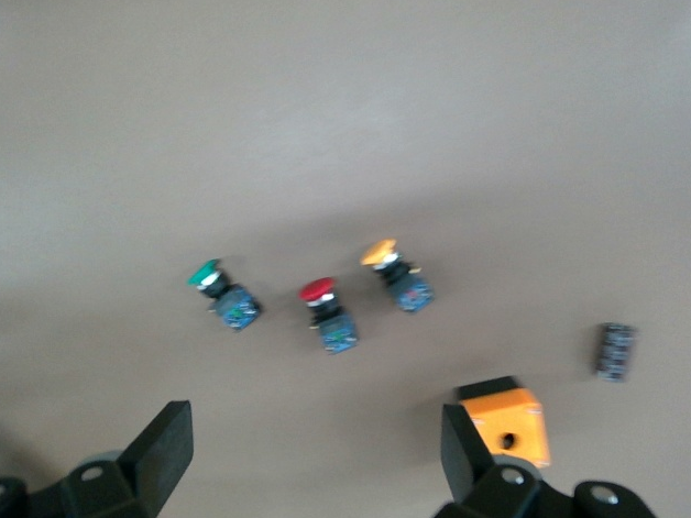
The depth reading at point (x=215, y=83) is 44.0 centimetres.
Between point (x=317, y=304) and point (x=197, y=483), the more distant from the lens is point (x=197, y=483).
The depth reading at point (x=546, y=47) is 42.8 centimetres.
